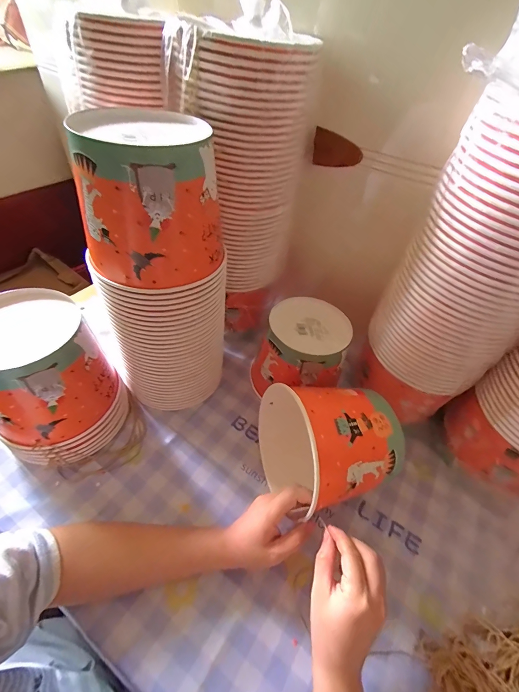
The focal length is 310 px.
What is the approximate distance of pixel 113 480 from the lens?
430 mm

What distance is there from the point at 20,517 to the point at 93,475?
0.085m

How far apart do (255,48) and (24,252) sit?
0.922m

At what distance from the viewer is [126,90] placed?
0.376 metres

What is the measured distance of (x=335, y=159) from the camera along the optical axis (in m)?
0.451

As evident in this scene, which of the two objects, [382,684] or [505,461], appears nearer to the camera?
[382,684]

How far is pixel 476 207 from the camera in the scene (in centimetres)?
28.2

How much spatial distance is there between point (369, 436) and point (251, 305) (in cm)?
31.2

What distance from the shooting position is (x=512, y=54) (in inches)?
11.05

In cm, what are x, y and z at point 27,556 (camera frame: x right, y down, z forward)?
(-21.8, 19.8, 29.6)

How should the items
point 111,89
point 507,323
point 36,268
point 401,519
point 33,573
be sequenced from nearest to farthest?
point 33,573
point 507,323
point 111,89
point 401,519
point 36,268

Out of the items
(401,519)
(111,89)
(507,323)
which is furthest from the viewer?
(401,519)

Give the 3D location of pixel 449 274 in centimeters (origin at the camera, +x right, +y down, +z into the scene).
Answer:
(19.4, -7.3, 32.0)

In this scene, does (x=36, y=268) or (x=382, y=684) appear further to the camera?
(x=36, y=268)

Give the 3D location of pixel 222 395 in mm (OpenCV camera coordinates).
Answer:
(-64, 86, 540)

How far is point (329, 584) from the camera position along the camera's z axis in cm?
29.7

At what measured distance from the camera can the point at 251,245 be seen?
47.3 cm

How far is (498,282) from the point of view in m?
0.300

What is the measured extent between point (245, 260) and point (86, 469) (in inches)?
14.83

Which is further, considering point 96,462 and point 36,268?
point 36,268

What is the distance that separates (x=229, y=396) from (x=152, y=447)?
145 millimetres

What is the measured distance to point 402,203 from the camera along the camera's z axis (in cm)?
59.1

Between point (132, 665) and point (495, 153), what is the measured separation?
0.581m
